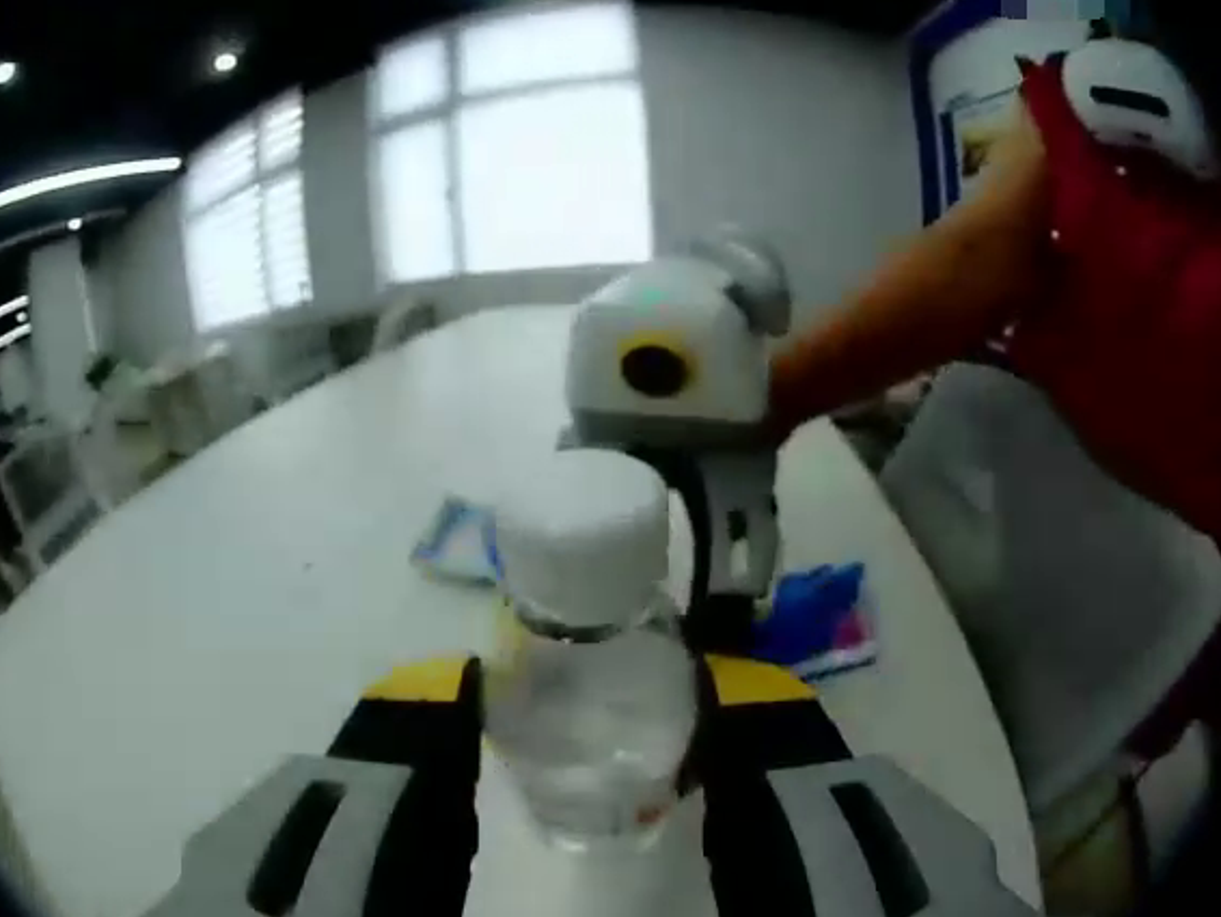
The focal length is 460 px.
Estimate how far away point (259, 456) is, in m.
0.658
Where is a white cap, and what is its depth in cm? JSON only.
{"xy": [581, 525], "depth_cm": 7.7}
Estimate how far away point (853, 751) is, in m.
0.202
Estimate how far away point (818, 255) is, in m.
2.060
